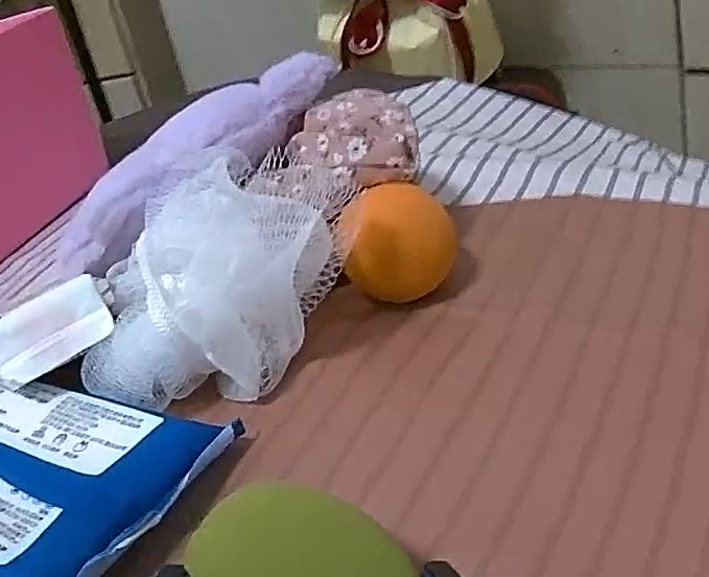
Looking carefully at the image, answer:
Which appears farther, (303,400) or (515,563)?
(303,400)

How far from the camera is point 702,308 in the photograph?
24.2 cm

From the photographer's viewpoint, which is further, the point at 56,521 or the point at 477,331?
the point at 477,331

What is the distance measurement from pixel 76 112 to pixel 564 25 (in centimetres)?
68.8

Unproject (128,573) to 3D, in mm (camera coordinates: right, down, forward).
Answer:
(-58, 73, 186)

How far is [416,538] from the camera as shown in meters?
0.181

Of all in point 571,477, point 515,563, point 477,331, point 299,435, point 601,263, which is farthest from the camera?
point 601,263

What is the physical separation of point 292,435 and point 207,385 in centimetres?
4.2

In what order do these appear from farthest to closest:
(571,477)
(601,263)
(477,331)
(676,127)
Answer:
1. (676,127)
2. (601,263)
3. (477,331)
4. (571,477)

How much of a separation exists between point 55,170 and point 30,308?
20.7 cm

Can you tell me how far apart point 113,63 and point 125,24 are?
78 mm

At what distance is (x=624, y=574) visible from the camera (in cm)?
16.2

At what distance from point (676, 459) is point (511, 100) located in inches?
13.97

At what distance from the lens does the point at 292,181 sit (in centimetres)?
26.5

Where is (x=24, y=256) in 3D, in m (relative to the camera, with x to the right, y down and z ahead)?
(-0.170, -0.020, 0.379)

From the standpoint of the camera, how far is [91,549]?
177 mm

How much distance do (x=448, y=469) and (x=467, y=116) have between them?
1.033ft

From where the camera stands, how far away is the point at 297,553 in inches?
5.11

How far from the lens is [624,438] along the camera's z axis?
0.651 feet

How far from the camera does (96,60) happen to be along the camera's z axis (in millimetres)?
1297

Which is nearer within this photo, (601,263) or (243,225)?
(243,225)

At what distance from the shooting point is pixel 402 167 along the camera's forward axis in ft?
0.857

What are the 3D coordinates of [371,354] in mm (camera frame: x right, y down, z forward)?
(5, 21, 248)
